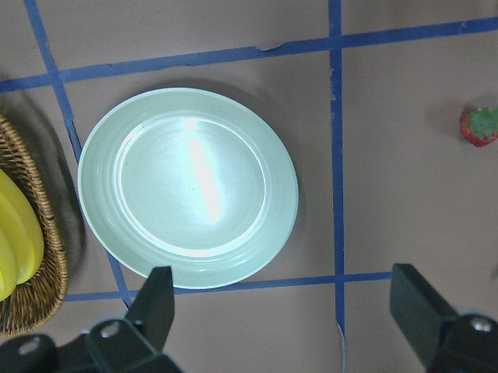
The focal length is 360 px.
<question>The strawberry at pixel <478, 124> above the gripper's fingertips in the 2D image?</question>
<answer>Yes</answer>
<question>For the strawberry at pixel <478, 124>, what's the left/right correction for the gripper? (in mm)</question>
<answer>165 millimeters right</answer>
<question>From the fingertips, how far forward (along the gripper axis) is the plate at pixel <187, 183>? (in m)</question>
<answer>Approx. 0.185 meters</answer>
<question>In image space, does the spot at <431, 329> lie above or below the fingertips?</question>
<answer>Below</answer>
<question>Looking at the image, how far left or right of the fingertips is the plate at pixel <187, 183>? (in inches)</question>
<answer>3.1 inches left</answer>
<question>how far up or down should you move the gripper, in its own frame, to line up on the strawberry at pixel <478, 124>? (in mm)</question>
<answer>59 millimeters up</answer>
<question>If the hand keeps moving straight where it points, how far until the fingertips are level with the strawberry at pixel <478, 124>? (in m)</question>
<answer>Approx. 0.153 meters</answer>
